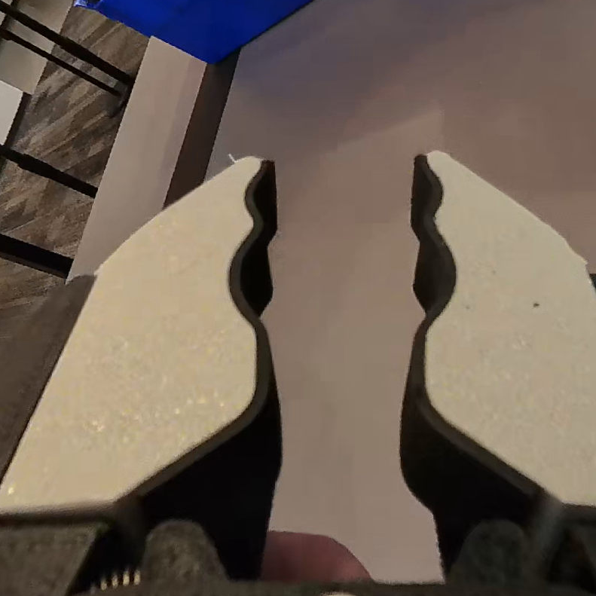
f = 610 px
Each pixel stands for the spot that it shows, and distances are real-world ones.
Between pixel [454, 205] and pixel [451, 124], the distance is 16 cm.
When pixel [328, 51] and pixel [386, 363] are compared by distance to the camera, the closer is pixel [386, 363].
Pixel [353, 160] lies at roughly 29 cm from the camera.
Measured point to point, pixel [386, 363] and pixel [231, 374] are 16 cm apart.
Weighing pixel [454, 205] against pixel [231, 374] for camera distance, the nearer is pixel [231, 374].
